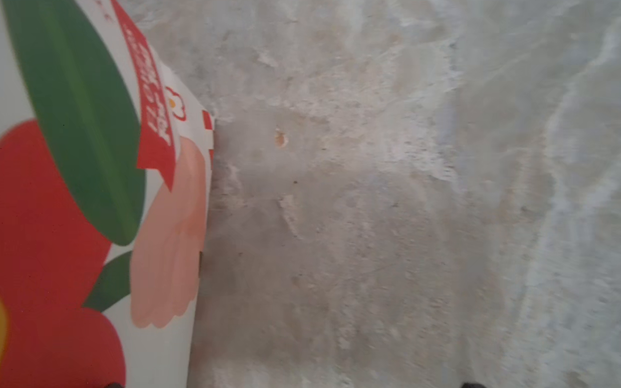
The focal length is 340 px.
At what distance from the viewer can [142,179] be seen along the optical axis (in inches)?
4.08

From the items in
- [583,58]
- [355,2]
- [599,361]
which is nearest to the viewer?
[599,361]

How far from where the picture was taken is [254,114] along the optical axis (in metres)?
0.199

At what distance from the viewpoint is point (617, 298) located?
0.140 m

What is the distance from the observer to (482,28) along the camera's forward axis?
18.5cm

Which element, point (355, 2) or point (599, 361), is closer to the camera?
point (599, 361)

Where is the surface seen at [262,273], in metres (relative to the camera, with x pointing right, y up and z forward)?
(-0.026, -0.039, 0.171)

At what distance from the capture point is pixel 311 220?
0.571 feet

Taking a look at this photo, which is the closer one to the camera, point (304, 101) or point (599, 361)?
point (599, 361)

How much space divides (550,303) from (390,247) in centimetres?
6.7

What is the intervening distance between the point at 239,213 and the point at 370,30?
123 mm

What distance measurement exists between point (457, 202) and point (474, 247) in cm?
2.1

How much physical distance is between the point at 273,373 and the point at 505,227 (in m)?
0.124

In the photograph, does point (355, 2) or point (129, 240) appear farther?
point (355, 2)

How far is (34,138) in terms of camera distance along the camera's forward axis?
0.068 m

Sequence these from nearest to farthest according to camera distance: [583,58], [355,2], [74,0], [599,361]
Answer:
[74,0] → [599,361] → [583,58] → [355,2]

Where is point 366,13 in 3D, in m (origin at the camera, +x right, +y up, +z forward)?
(0.032, 0.097, 0.202)

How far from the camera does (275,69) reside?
8.07 inches

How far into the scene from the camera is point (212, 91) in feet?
0.688

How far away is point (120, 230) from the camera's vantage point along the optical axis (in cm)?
9.3

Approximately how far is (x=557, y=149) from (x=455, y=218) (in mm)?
54

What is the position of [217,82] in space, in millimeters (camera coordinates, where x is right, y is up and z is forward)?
(-59, 65, 211)
